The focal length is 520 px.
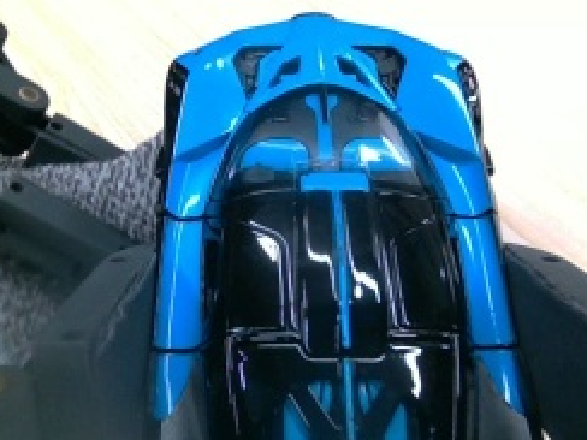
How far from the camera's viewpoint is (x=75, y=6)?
1.093ft

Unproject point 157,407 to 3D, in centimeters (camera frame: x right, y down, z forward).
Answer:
(-2.0, 2.8, 7.5)

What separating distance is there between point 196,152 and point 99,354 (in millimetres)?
40

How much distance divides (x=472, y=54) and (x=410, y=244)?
0.245m

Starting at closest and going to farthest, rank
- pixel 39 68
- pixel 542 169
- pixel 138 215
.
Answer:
pixel 138 215 < pixel 542 169 < pixel 39 68

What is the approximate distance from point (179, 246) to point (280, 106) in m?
0.031

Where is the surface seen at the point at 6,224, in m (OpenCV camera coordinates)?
(-0.063, 0.001, 0.112)

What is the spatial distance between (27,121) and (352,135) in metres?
0.089

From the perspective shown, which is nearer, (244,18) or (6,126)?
(6,126)

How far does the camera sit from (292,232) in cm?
8.1

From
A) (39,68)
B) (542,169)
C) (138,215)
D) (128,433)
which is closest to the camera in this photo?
(128,433)

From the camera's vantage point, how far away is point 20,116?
0.429 feet

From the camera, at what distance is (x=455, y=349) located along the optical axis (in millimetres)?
78

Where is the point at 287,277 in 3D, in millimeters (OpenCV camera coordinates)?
(-1, 9, 79)

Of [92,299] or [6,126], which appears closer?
[92,299]

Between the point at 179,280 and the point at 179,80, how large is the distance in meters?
0.040

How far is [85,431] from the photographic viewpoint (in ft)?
0.207

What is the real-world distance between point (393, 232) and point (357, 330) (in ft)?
0.055

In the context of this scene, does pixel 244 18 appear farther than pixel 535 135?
Yes

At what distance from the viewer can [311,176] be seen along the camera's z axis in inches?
3.37

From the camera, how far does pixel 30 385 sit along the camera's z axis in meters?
0.059

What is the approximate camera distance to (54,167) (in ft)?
0.427

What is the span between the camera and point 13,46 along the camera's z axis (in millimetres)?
311
